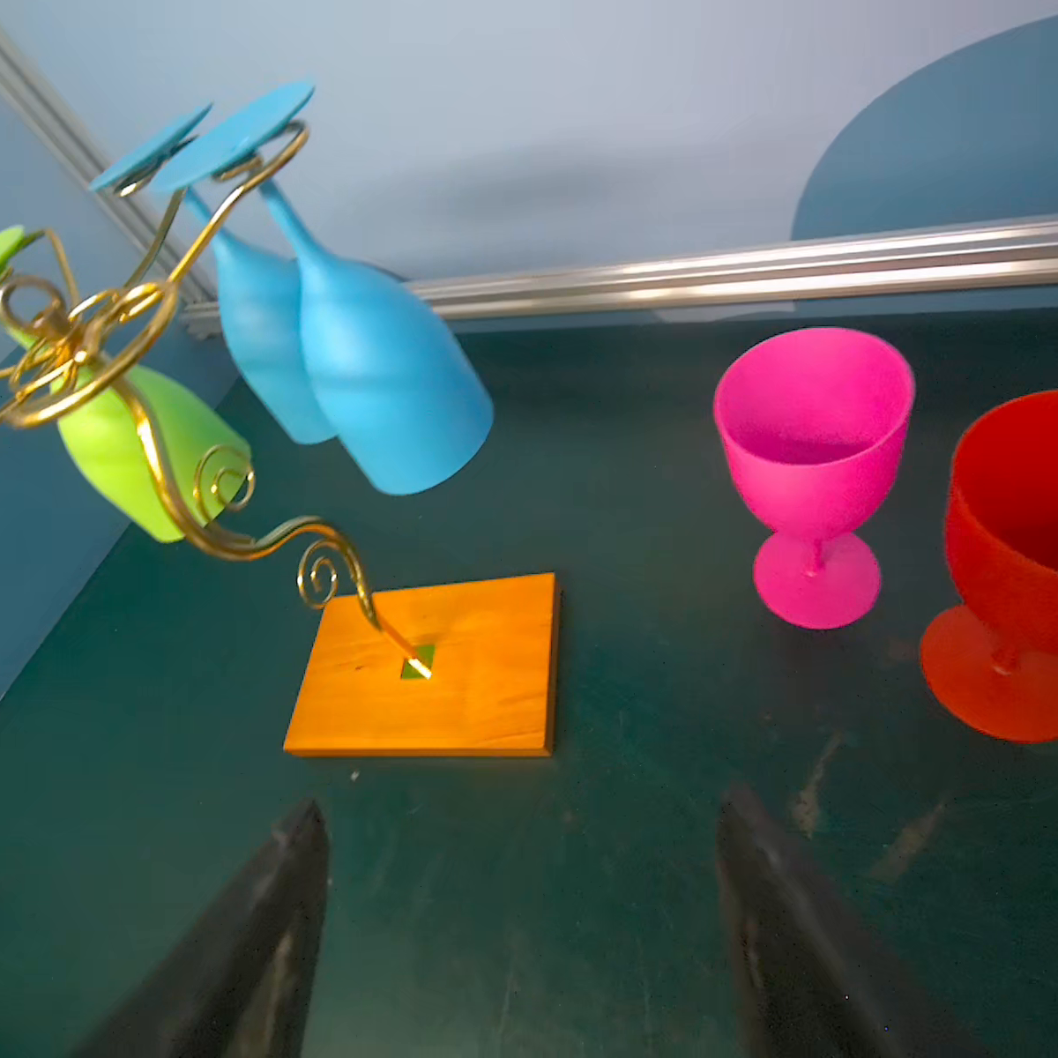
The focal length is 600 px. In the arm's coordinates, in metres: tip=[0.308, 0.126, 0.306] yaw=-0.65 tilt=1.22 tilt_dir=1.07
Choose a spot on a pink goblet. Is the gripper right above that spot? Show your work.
Pink goblet: at (817, 394)
Going straight down, the gripper lands at: (714, 975)
Offset right in the image ≈ 0.120 m
Offset up in the image ≈ 0.223 m
Image right, in the arm's axes = (cos(yaw), sin(yaw)) = (cos(-0.65), sin(-0.65)) = (0.796, -0.605)
Image up, in the arm's axes = (-sin(yaw), cos(yaw)) = (0.605, 0.796)
Move = offset right · image right + offset up · image up = 0.120 · (0.796, -0.605) + 0.223 · (0.605, 0.796) = (0.230, 0.105) m
Goal = tip + move = (0.308, 0.126) + (0.230, 0.105) = (0.538, 0.231) m
Length of the move = √(0.230² + 0.105²) = 0.253 m
Lined up (within 0.02 m)? 0.253 ≥ 0.02, so no
